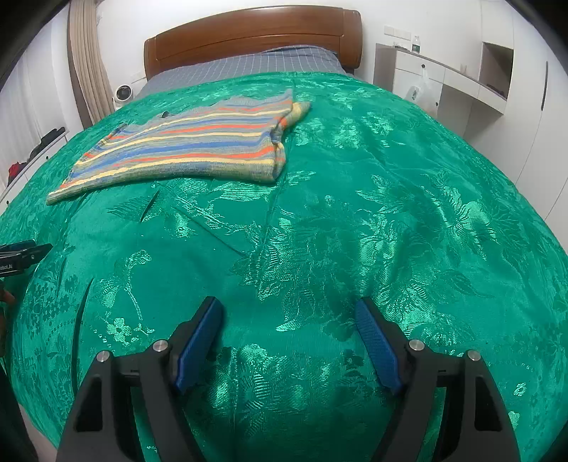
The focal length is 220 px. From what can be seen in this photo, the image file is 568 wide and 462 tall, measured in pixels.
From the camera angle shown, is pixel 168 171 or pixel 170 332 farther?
pixel 168 171

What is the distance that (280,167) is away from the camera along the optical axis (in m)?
0.171

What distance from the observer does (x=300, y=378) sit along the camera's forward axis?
0.260 ft

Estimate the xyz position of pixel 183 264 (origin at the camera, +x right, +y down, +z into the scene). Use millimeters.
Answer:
(-60, 13, 117)

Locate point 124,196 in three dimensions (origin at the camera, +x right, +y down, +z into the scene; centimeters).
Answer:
(-15.5, -4.4, 16.3)

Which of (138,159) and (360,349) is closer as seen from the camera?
(360,349)

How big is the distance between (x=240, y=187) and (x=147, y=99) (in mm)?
1072

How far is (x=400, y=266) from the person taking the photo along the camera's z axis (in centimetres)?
11.2

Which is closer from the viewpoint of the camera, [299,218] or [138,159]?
[299,218]

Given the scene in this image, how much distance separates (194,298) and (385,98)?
469mm

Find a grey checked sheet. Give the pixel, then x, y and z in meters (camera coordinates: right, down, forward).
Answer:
(245, 66), at (-0.246, -1.053, 0.974)

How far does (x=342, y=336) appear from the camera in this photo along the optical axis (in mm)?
90

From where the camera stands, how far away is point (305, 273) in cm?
11.2

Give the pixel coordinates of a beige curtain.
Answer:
(85, 60)

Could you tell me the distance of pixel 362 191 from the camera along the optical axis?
15.5 centimetres

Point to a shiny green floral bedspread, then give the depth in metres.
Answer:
(355, 231), 0.129 metres

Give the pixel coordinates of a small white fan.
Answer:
(123, 93)

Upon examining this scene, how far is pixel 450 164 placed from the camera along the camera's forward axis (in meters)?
0.181

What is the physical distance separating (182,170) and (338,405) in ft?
0.662

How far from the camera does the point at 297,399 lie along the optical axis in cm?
7.3

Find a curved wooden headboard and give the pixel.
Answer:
[249, 36]

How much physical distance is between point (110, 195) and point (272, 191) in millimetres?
170
